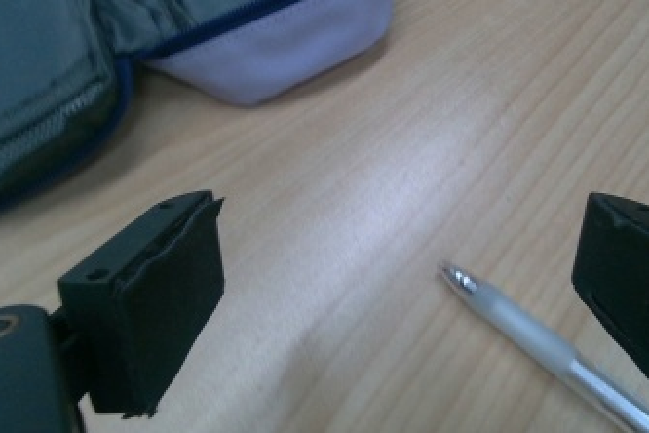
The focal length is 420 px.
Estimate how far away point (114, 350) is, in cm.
6.7
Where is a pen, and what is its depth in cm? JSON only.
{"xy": [556, 355], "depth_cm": 14.3}
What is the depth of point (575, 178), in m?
0.18
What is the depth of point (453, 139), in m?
0.19
